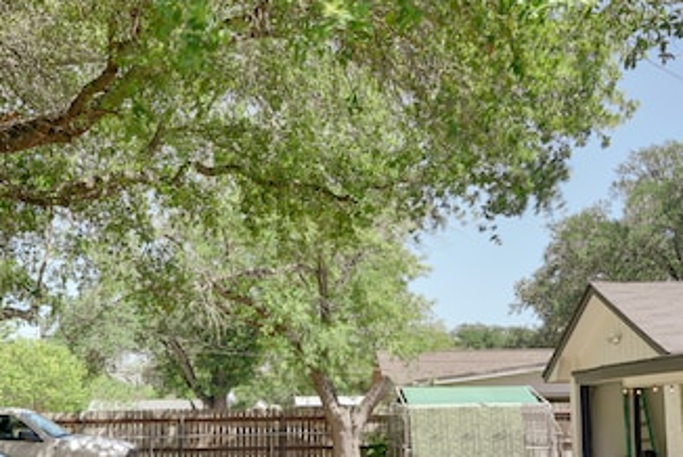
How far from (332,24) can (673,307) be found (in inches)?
486

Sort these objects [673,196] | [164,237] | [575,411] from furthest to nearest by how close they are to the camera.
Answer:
[673,196], [575,411], [164,237]

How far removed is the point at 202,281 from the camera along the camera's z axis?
51.1 ft

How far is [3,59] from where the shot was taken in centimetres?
970

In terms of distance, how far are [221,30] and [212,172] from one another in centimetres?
589

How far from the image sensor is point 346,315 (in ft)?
72.8

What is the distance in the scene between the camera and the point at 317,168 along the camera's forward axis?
11.6m

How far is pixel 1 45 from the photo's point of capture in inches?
388

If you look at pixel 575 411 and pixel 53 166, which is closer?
pixel 53 166

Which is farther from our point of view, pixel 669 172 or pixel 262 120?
pixel 669 172

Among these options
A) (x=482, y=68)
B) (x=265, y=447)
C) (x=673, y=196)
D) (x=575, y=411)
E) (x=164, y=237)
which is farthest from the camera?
(x=673, y=196)

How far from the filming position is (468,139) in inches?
339

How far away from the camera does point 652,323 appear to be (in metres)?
15.4

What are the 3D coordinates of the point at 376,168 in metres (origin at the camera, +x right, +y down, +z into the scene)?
(0.40, -0.70, 12.14)

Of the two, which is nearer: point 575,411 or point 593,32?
point 593,32

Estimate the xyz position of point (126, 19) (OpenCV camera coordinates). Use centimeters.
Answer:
(-193, -187, 908)

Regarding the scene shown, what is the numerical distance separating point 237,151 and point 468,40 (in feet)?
14.6

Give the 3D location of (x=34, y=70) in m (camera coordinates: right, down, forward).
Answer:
(-3.03, -1.56, 9.89)

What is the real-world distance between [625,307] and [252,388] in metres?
24.9

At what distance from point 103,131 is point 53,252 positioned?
3317mm

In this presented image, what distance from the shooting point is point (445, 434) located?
2208 centimetres

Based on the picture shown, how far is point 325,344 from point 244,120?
34.2ft

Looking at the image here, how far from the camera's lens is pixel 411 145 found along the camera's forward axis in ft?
38.3
